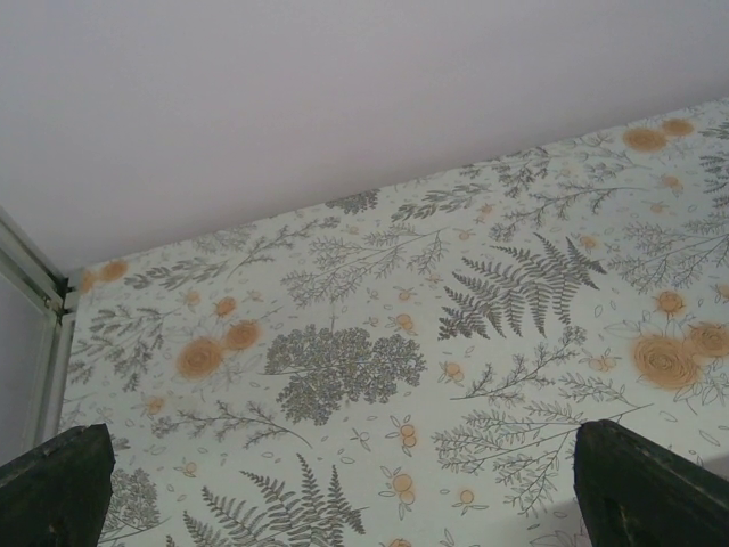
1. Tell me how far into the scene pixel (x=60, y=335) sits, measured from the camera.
Somewhere near 46.7cm.
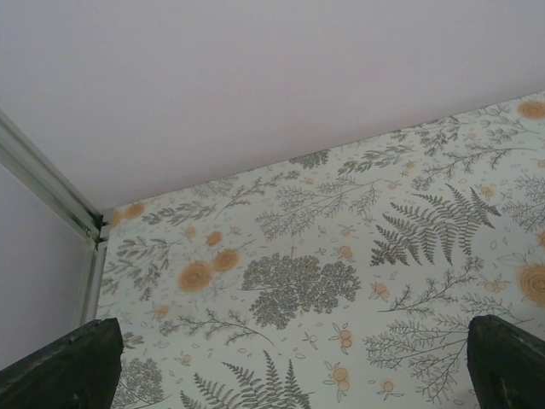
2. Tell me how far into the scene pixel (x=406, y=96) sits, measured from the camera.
Somewhere near 49.3cm.
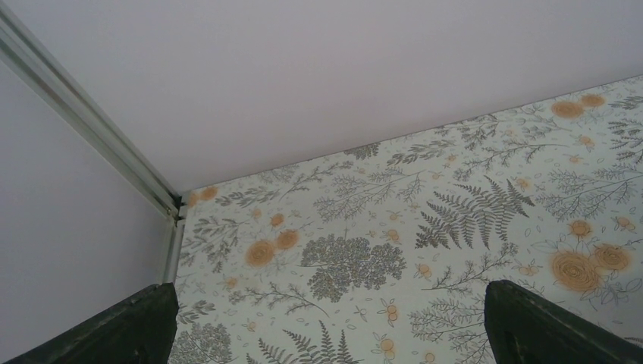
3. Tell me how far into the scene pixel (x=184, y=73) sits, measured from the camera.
Somewhere near 42.3cm.
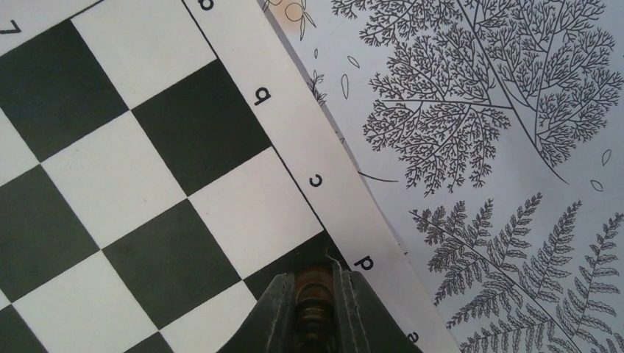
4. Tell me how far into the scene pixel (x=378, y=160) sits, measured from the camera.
Somewhere near 12.2cm.
